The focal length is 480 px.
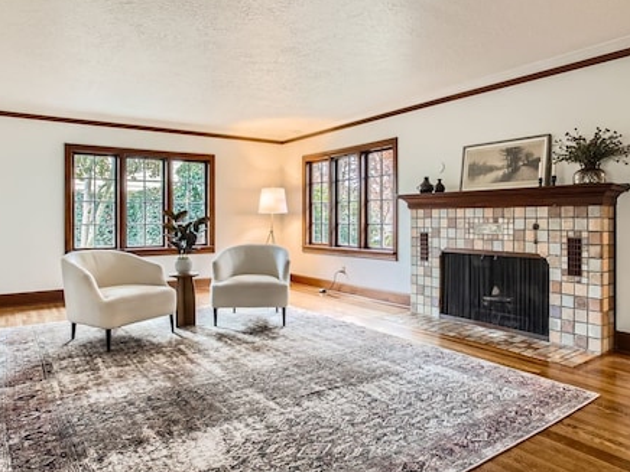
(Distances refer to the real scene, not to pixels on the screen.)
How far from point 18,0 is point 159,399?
101 inches

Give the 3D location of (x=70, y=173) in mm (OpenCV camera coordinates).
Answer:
(-3122, -796, 6133)

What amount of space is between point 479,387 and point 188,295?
288 cm

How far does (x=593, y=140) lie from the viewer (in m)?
3.81

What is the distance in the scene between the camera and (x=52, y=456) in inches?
86.6

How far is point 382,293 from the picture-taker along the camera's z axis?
6.05m

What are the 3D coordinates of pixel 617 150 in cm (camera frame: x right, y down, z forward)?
(238, -67, 374)

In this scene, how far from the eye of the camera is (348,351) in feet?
12.6

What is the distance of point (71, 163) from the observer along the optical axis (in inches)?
243

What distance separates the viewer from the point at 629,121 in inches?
146

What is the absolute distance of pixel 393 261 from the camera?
19.3ft

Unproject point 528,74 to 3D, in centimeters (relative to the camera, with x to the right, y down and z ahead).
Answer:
(196, -149, 434)

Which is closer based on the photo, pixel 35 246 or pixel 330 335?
pixel 330 335

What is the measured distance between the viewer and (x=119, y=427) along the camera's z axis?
98.5 inches

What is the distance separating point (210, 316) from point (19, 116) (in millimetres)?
3457

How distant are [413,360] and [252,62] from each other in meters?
2.77

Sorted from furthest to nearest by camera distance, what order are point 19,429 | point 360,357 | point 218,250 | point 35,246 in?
point 218,250
point 35,246
point 360,357
point 19,429

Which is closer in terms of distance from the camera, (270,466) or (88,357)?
(270,466)

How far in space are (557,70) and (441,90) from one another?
1.16 metres

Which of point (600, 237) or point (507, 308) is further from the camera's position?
point (507, 308)

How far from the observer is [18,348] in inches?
156

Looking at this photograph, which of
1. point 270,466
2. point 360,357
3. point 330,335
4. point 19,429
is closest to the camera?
point 270,466

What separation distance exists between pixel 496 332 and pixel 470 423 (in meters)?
2.11
